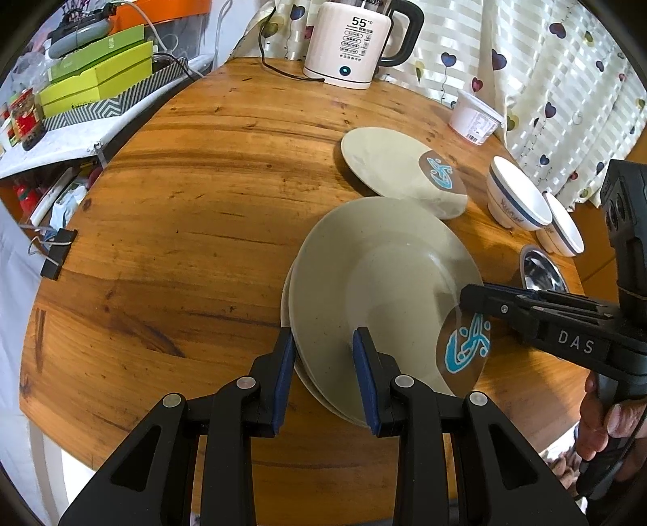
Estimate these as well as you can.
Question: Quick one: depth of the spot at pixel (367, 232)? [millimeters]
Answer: 162 millimeters

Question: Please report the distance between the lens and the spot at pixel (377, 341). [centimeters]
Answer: 14.0 centimeters

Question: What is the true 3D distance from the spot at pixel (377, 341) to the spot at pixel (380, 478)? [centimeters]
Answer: 9.1 centimeters

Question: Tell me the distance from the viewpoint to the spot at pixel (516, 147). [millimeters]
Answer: 568 millimeters

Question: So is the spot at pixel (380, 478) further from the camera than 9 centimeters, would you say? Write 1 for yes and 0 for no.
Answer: 1

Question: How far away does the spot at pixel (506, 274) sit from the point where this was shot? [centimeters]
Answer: 22.0 centimeters

